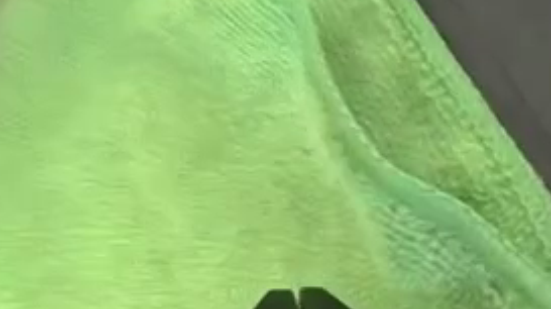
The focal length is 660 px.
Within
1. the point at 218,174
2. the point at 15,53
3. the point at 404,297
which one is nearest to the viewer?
the point at 404,297

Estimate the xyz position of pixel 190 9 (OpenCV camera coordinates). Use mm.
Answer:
(-23, -39, 180)

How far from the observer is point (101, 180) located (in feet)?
0.608

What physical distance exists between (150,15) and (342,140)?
0.073m

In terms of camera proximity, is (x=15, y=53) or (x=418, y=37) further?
(x=15, y=53)

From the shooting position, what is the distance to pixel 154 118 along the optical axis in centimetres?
18.0

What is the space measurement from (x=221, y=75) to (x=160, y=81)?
2.1cm

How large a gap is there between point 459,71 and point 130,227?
0.092 meters

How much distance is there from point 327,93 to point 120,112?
66 mm

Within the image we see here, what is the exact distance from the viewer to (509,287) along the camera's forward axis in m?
0.123

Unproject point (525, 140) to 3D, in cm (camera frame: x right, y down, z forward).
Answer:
(5.1, -0.3, 13.9)

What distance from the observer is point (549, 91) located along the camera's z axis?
139 mm

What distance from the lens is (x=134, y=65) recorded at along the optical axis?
0.188m

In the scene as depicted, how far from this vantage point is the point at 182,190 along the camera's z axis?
17.0 cm

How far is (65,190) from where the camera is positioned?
191 millimetres

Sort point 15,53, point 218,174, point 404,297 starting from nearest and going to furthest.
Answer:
point 404,297
point 218,174
point 15,53

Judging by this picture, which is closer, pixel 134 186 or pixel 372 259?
pixel 372 259

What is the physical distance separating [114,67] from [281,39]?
5.6 centimetres

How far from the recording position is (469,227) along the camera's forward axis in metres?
0.129

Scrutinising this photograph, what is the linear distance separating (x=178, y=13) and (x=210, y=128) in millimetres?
36

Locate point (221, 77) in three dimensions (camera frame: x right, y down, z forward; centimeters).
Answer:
(-1.4, -2.0, 17.0)

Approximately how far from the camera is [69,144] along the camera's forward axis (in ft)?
0.637
